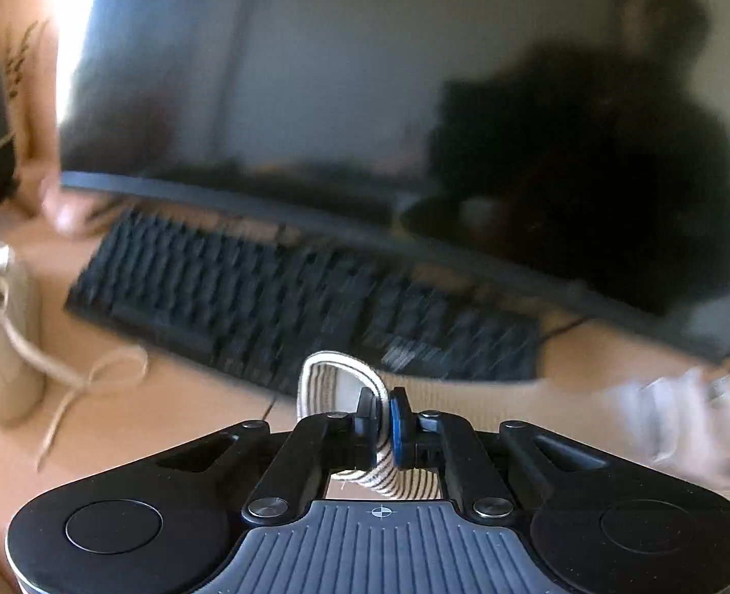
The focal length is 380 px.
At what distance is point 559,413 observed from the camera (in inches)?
11.56

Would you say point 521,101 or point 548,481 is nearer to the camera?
point 548,481

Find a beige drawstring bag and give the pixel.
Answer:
(1, 345)

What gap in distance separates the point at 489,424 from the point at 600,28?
0.876 feet

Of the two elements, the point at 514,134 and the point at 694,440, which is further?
the point at 694,440

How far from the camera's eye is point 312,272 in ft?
0.963

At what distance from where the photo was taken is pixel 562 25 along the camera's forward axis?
0.158 metres

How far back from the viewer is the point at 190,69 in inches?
9.21

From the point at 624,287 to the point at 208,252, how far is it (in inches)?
12.63

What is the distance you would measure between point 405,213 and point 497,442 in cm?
18.0

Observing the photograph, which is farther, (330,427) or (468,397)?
(468,397)

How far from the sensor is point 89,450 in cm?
21.3

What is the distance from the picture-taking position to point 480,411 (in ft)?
0.812

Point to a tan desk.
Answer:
(185, 391)

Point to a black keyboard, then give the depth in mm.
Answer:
(277,304), 280 mm

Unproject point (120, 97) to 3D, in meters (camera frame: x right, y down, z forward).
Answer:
(-0.223, -0.182, 0.260)

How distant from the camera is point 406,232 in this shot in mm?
249

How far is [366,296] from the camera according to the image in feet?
0.934

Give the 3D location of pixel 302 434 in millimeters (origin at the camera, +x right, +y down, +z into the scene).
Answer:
(-15, 33, 88)

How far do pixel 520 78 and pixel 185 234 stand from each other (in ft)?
0.946
